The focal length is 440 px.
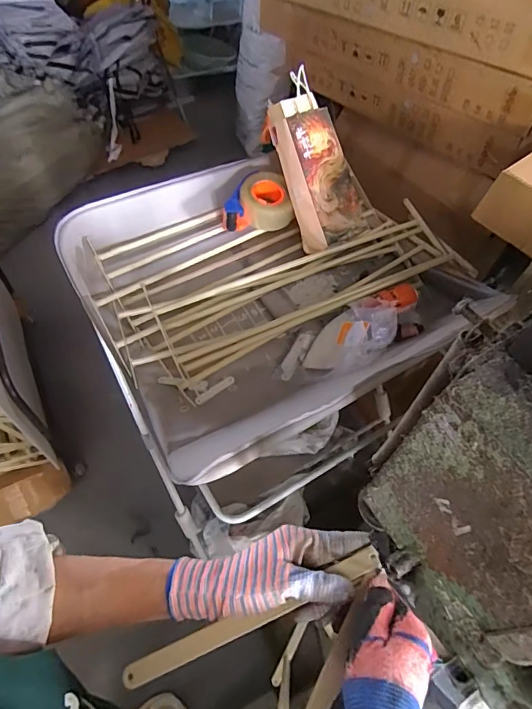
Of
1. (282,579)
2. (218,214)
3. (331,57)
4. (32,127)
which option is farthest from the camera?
(32,127)

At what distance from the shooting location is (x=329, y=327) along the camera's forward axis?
960mm

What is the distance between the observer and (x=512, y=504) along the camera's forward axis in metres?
0.15

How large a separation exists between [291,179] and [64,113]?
76.22 inches

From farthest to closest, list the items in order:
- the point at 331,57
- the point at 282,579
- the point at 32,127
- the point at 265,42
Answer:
the point at 265,42 > the point at 32,127 > the point at 331,57 > the point at 282,579

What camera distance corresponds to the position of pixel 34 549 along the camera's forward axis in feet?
1.19

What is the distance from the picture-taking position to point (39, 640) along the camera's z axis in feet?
1.13

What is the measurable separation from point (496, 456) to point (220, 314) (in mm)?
874

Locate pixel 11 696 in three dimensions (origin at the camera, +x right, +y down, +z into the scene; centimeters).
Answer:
(-15.7, 21.1, 27.2)

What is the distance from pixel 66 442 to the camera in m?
2.44

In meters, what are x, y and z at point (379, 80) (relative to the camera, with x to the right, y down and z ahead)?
(0.324, -0.778, 1.256)

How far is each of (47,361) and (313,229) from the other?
1.95 metres

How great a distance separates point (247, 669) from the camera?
121.8cm

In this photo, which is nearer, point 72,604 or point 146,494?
point 72,604

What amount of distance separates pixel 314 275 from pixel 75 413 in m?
1.91

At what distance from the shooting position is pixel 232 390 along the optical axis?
2.929ft

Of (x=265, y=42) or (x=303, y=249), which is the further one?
(x=265, y=42)

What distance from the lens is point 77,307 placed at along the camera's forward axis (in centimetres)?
244.6

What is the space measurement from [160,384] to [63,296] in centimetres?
178.6

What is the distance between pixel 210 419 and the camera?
0.83m

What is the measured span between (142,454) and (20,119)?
1806 millimetres

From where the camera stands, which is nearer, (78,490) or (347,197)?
(347,197)

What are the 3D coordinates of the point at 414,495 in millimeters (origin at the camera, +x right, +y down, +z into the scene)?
(68, 64, 201)
